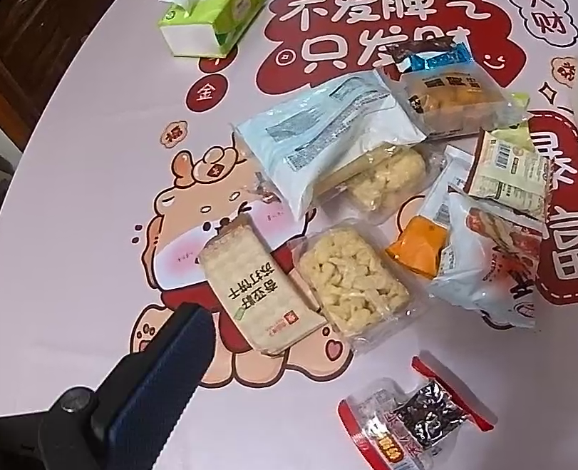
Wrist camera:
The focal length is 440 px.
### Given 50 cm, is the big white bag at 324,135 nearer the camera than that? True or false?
True

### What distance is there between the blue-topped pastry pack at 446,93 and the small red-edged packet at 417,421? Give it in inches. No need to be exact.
~11 in

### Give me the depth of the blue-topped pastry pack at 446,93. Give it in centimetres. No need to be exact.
~36 cm

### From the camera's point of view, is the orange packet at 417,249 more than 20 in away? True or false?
False

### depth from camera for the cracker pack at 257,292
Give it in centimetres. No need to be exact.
~36 cm

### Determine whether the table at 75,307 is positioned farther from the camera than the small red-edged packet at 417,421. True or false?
True

